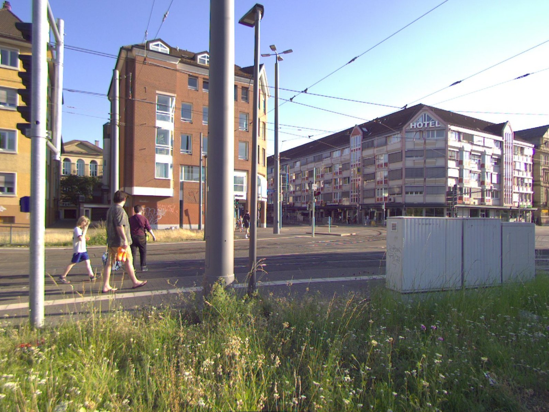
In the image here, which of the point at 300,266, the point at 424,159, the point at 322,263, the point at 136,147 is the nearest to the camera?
the point at 300,266

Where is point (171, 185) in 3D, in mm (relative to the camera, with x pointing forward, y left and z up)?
(34346, 10586, 2047)

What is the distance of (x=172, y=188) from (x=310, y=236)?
19.0 meters

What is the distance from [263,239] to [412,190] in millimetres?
54315

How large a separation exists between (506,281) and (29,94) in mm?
7311

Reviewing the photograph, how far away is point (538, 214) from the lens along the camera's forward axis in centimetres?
7531

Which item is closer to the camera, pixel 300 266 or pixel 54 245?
pixel 300 266

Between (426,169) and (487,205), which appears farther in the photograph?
(487,205)

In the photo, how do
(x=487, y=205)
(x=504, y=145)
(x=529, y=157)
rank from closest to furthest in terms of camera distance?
1. (x=487, y=205)
2. (x=504, y=145)
3. (x=529, y=157)

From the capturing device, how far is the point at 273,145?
27421 millimetres

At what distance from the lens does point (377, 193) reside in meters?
64.0

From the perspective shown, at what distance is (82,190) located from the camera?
77.8 m

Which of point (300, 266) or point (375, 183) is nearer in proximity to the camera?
point (300, 266)

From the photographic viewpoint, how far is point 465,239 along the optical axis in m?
5.50

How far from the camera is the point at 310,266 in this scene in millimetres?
9139

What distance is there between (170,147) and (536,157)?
79.6 metres

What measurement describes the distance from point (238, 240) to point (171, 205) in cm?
1990

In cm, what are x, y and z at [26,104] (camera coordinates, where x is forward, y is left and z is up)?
(411, 309, 121)

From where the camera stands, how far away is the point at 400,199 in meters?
58.9

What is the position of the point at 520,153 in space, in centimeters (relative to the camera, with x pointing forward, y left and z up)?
(7124, -5037, 1031)

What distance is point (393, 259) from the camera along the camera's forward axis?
16.9ft

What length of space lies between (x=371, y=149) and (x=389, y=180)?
7.20 m

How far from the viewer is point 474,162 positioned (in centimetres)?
6283
